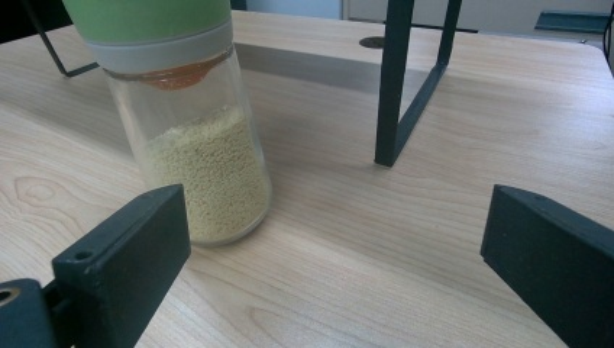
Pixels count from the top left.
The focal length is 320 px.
Which one is more in the foreground, the spot at pixel x=223, y=279 or the spot at pixel x=413, y=151?
=> The spot at pixel x=223, y=279.
Which one is more in the foreground, the spot at pixel x=384, y=61 or the spot at pixel x=94, y=138?
=> The spot at pixel x=384, y=61.
Which one is more in the foreground, the spot at pixel x=236, y=135 or the spot at pixel x=155, y=71?
=> The spot at pixel x=155, y=71.
Need depth of the spot at pixel x=244, y=268 from the camera.
=> Around 0.124 meters.
Any idea how far the spot at pixel x=384, y=61 is from the spot at pixel x=236, y=135?
=> Around 0.070 meters.
